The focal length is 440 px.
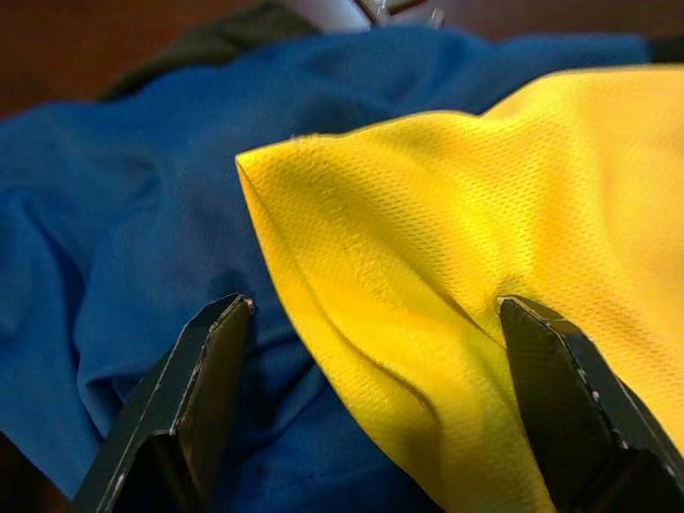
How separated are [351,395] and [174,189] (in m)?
0.068

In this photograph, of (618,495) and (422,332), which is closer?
(618,495)

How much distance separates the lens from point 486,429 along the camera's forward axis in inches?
3.63

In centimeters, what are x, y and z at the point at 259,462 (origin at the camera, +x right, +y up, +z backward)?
(-2.0, -4.8, -10.2)

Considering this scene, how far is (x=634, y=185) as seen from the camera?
111 millimetres

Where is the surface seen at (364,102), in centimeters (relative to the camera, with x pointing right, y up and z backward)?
(0.5, 4.3, -12.2)

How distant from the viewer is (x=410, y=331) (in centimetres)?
10.2

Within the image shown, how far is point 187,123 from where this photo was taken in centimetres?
12.5

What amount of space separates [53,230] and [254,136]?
67 mm

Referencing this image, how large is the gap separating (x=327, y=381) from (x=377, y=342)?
0.016 meters

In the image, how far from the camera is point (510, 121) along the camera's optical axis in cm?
10.8

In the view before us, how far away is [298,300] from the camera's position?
10.3 centimetres

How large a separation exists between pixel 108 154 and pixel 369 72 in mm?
81

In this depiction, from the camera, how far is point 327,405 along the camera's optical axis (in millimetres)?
104

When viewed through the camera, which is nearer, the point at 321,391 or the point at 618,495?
the point at 618,495

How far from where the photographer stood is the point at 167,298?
4.25 inches

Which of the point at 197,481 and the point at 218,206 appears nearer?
the point at 197,481

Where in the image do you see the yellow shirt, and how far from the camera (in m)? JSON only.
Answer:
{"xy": [514, 214], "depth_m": 0.107}
